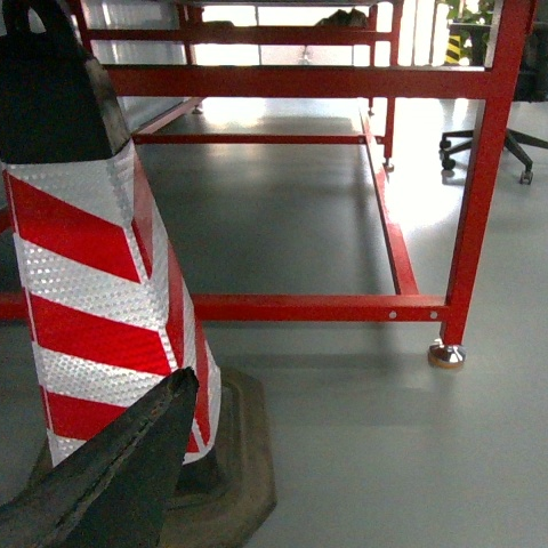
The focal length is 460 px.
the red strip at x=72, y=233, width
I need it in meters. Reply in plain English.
About 0.053 m across.
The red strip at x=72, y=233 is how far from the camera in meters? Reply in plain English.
Roughly 0.474 m.
